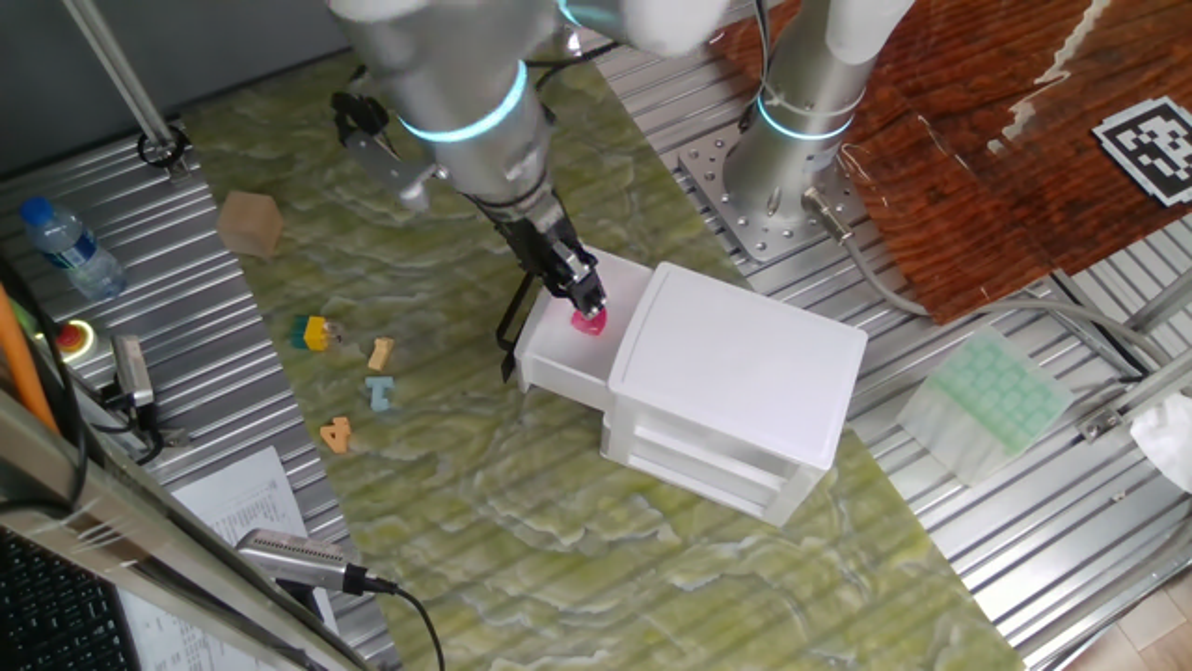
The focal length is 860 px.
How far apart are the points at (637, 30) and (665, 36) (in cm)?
1.8
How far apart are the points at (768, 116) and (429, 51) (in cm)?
64.5
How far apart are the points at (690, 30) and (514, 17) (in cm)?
11.6
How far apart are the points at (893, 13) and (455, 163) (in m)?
0.551
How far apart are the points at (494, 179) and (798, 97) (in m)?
0.516
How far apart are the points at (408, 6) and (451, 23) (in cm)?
3.2
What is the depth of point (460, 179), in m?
0.665
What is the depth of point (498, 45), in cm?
58.1
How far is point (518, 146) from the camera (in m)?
0.646
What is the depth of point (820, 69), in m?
0.984
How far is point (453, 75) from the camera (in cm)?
56.5
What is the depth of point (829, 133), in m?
1.083
